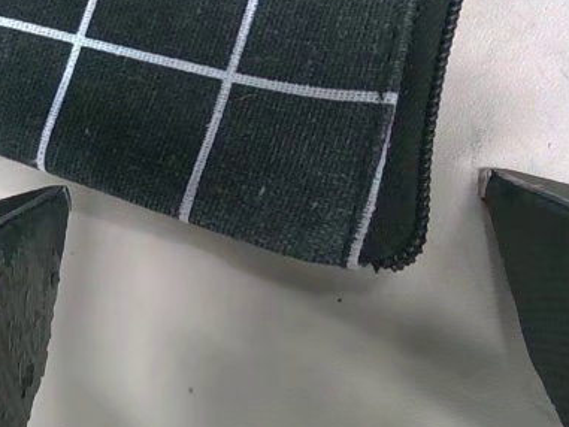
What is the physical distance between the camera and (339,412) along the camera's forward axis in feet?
0.34

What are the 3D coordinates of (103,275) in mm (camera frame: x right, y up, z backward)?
(-36, -12, -116)

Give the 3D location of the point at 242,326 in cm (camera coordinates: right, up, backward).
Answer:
(-0.8, -2.0, -10.9)

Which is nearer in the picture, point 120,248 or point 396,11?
point 396,11

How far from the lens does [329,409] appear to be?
0.341 feet

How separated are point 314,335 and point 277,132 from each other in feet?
0.12

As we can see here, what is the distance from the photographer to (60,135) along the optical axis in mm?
103

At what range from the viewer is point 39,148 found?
103 mm

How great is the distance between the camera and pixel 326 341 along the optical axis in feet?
0.35

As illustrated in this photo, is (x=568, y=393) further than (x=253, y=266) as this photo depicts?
No

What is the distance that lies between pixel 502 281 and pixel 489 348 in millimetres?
11

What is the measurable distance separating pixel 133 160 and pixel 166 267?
0.97 inches

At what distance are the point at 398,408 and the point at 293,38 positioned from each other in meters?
0.06

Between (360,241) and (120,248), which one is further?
(120,248)

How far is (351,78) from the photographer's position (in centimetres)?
9.1

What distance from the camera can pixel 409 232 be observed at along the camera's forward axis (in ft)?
0.30

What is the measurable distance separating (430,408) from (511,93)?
0.182 feet

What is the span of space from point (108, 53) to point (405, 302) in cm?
6.8

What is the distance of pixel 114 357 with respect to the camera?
112mm

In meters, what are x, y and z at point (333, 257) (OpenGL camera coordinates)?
(0.007, -0.006, -0.088)

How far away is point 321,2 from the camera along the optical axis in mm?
94
